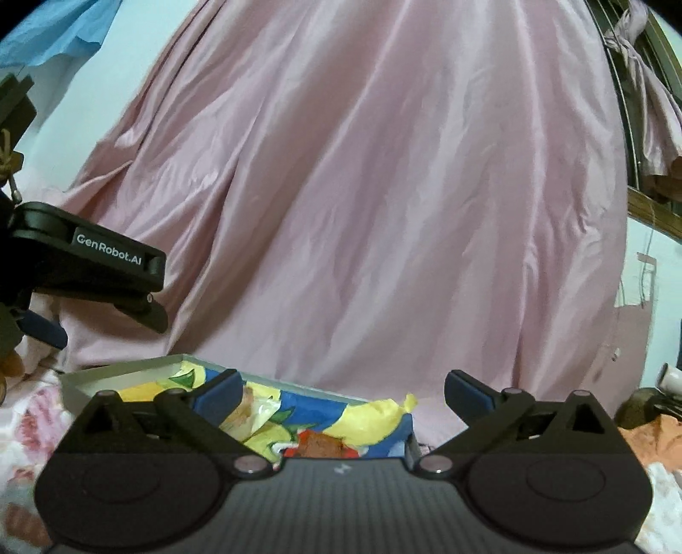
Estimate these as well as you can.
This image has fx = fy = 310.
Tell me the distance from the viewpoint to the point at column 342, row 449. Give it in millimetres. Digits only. 285
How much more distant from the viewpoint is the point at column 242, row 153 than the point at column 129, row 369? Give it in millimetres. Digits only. 94
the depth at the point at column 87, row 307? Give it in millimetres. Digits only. 347
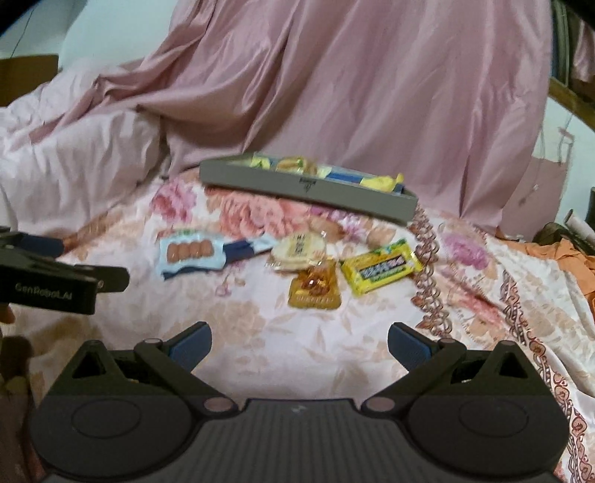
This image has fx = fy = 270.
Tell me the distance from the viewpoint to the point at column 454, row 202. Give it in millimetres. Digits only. 695
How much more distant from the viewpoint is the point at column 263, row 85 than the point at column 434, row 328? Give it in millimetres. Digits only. 236
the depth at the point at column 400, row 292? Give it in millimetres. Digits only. 360
